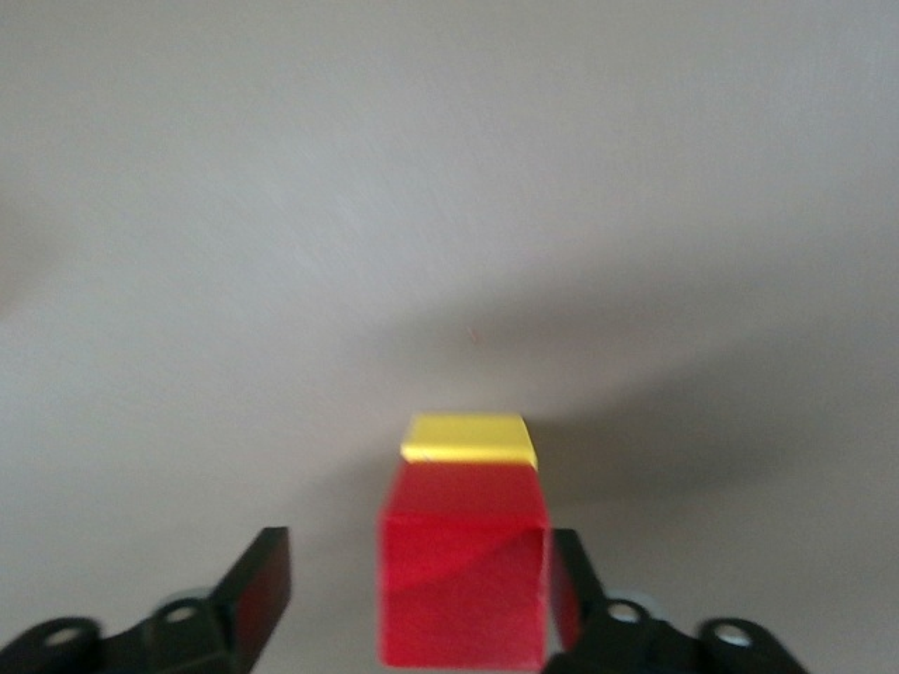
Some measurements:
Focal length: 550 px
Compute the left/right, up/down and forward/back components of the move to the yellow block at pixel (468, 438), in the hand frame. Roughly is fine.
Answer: right: 2 centimeters, then up: 2 centimeters, then forward: 7 centimeters
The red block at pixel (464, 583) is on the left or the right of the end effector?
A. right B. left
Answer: A
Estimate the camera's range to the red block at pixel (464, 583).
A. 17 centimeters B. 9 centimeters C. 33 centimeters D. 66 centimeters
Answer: A
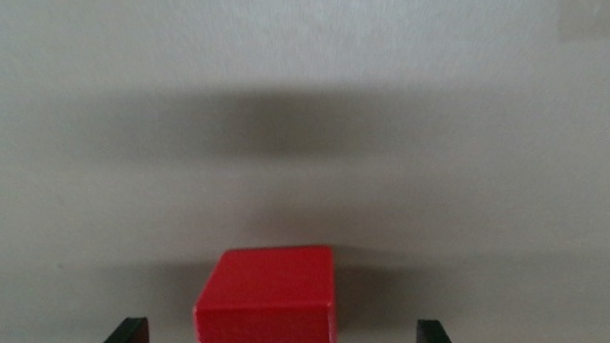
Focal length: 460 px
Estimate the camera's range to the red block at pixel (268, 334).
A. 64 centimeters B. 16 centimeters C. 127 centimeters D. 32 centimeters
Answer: B
